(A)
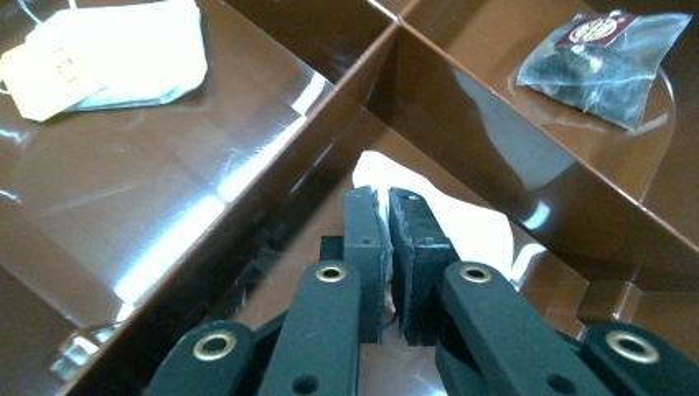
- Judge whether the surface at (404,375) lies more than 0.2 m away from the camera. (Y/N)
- N
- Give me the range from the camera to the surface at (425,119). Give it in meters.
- 0.128 m
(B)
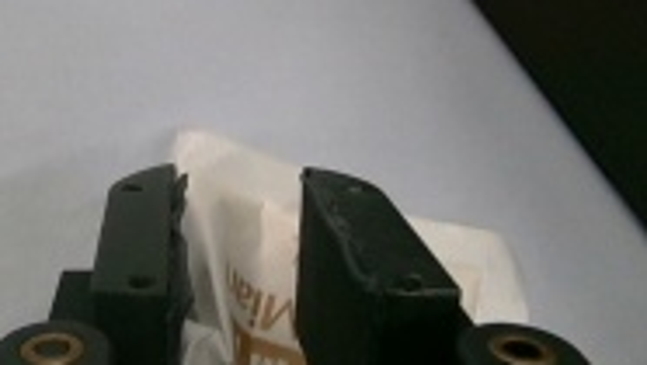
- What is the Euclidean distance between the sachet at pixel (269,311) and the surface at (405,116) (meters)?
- 0.056 m
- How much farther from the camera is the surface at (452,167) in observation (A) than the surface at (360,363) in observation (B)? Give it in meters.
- 0.065 m
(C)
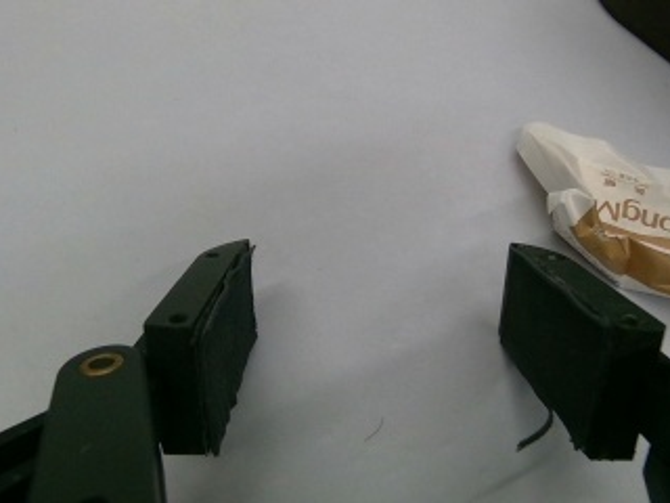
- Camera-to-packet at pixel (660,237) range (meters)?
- 0.112 m
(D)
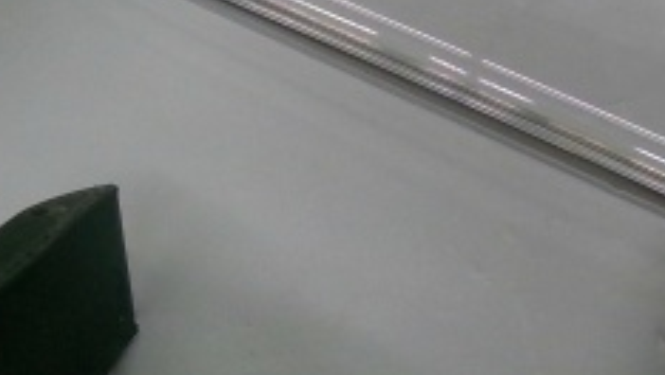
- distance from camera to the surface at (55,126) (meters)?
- 0.161 m
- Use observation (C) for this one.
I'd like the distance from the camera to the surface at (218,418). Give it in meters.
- 0.072 m
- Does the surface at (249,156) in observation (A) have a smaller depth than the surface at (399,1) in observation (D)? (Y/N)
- Y
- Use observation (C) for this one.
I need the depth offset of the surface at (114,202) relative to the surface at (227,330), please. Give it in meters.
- 0.049 m
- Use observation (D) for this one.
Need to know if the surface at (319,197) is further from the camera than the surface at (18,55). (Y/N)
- N
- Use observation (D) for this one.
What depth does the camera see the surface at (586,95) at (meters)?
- 0.148 m
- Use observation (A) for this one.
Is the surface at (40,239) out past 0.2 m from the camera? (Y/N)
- N
